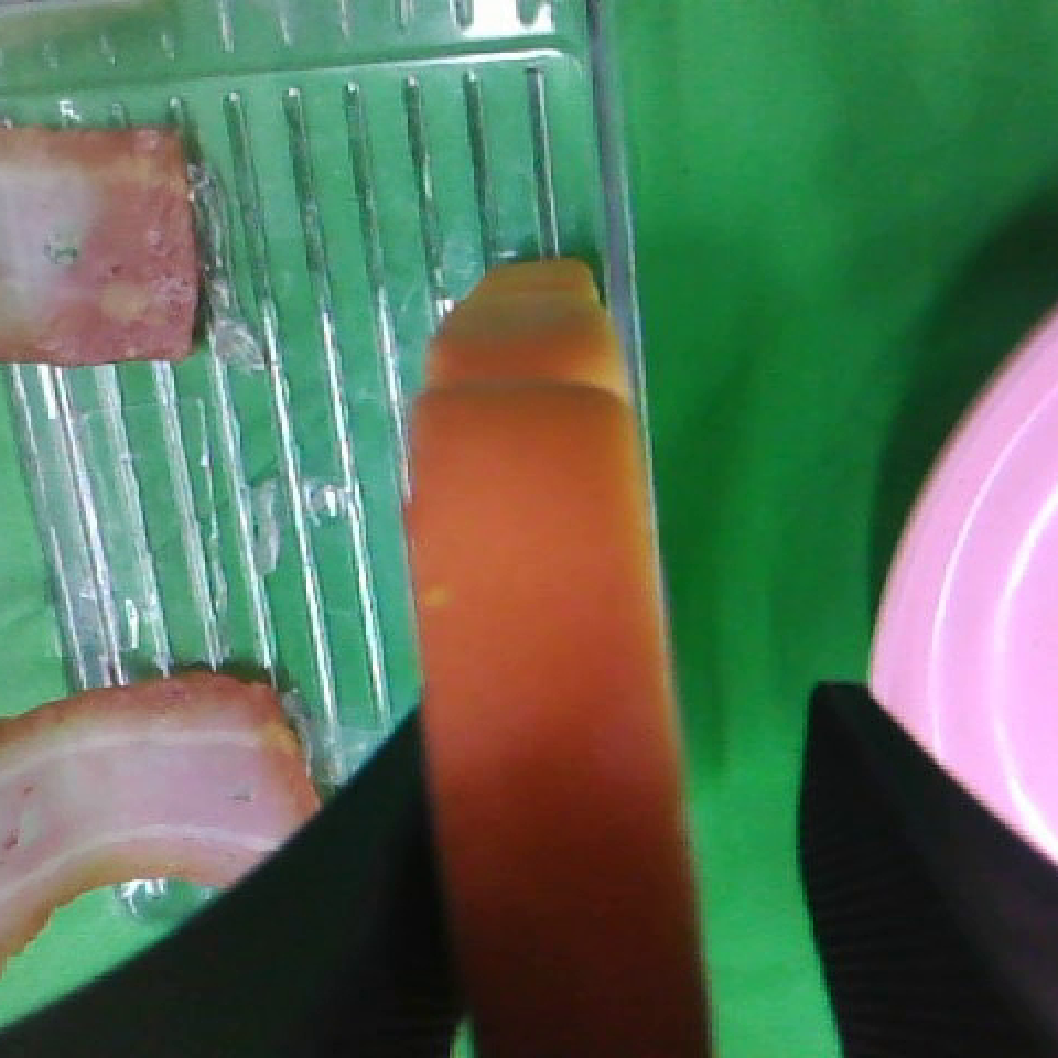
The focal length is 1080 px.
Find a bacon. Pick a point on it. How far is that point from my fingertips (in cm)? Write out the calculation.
Where the fingertips would meet: pixel (636, 767), depth ≈ 12.1 cm
Bacon: pixel (65, 236), depth ≈ 20.3 cm
Ahead = object depth − fingertip depth = 20.3 − 12.1 = 8.2 cm
Right of the fingertips ≈ -10.6 cm
Down from the fingertips ≈ -7.7 cm
Straight-line distance = √(ahead² + right² + down²) = √(8.2² + (-10.6)² + (-7.7)²) = 15.5 cm
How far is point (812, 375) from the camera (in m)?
0.20
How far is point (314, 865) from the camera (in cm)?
8.2
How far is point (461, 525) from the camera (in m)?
0.08
